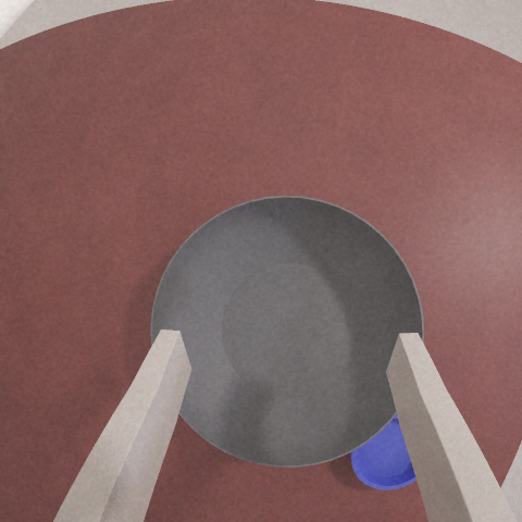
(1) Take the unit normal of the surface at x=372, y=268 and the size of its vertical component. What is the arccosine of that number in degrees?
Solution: 44 deg
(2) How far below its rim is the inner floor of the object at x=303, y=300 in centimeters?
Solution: 3.8 cm
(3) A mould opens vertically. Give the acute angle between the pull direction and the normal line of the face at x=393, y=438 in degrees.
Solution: 0 deg
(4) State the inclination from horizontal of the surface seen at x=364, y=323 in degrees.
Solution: 26 deg
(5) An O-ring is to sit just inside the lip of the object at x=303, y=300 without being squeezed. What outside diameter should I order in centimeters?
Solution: 14.7 cm
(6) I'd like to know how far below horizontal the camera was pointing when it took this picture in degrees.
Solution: 76 deg
